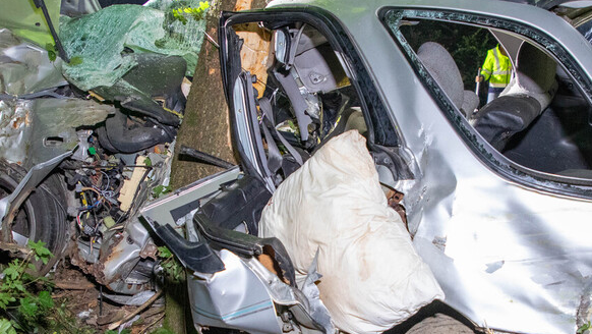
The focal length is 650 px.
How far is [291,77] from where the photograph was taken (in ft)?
11.4

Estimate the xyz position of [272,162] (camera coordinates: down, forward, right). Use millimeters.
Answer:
(-24, 3390, -122)

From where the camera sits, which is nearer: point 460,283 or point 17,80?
point 460,283

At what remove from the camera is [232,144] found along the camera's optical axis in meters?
3.52

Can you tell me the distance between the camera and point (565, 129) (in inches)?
150

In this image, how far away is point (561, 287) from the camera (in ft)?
7.40

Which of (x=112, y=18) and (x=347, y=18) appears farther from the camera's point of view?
(x=112, y=18)

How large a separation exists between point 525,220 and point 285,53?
1519mm

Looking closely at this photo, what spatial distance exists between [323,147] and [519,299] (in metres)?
0.93

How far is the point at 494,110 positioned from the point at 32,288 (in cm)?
301

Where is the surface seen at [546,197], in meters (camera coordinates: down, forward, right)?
(0.11, 2.28, 0.90)

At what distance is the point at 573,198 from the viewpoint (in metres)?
2.26

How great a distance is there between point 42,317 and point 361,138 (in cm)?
247

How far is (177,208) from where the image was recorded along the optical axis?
3073 mm

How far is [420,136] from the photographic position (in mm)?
2400

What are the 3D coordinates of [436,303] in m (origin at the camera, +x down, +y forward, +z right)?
(0.55, 2.57, 0.57)

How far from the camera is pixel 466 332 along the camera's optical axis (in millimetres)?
2492

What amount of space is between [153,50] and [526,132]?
9.10ft

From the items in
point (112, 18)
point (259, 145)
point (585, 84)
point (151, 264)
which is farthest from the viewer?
point (112, 18)

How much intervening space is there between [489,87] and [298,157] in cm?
240

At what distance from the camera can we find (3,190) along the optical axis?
4273 mm

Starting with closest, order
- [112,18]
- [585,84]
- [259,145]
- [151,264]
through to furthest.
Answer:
[585,84], [259,145], [151,264], [112,18]

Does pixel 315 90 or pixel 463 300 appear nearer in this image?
pixel 463 300
